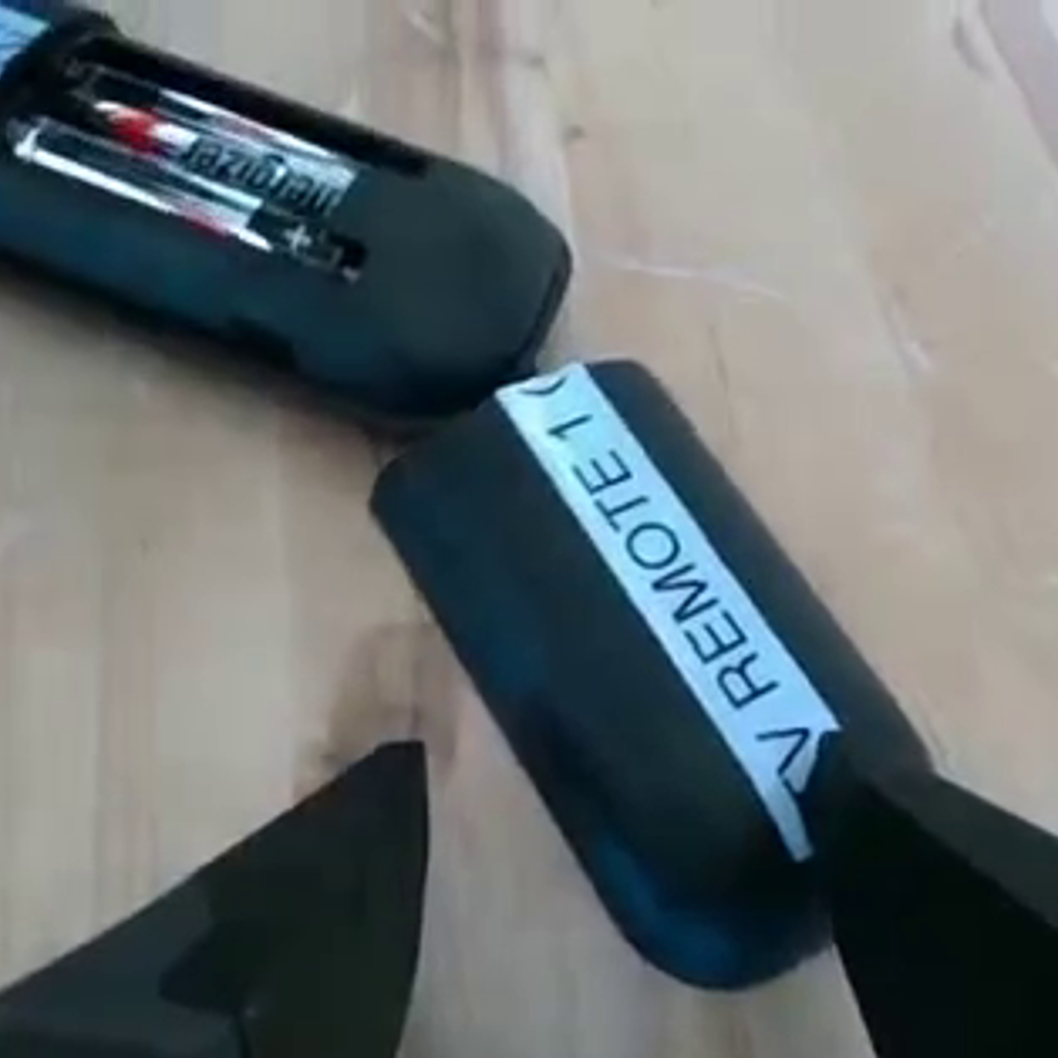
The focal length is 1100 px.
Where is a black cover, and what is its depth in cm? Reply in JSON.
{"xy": [618, 675], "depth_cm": 10.7}
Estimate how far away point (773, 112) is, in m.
0.168
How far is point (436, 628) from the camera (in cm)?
11.6
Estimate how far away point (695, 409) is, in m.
0.137
